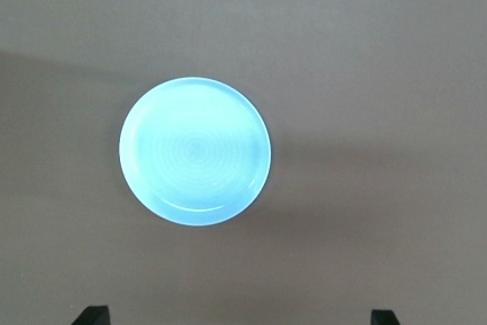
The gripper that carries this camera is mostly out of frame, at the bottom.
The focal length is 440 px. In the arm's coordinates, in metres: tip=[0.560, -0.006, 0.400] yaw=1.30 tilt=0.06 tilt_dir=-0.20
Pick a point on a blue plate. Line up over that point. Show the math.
Blue plate: pixel (196, 143)
Where the gripper would land: (260, 153)
Offset right in the picture ≈ -0.081 m
Offset up in the picture ≈ 0.013 m
Picture right, in the arm's axes = (cos(yaw), sin(yaw)) = (cos(1.30), sin(1.30)) = (0.267, 0.964)
Picture up, in the arm's axes = (-sin(yaw), cos(yaw)) = (-0.964, 0.267)
Move = offset right × picture right + offset up × picture up = -0.081 × (0.267, 0.964) + 0.013 × (-0.964, 0.267) = (-0.034, -0.075) m
Goal = tip + move = (0.560, -0.006) + (-0.034, -0.075) = (0.526, -0.081) m
Distance to move = √((-0.034)² + (-0.075)²) = 0.082 m
Lined up before moving (within 0.02 m)? 0.082 ≥ 0.02, so no
